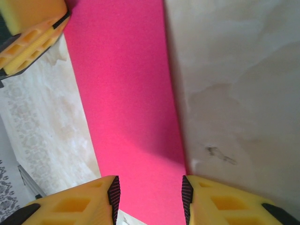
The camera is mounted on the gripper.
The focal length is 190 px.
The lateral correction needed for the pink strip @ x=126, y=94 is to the left.
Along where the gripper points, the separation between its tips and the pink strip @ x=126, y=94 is 3.7 cm.
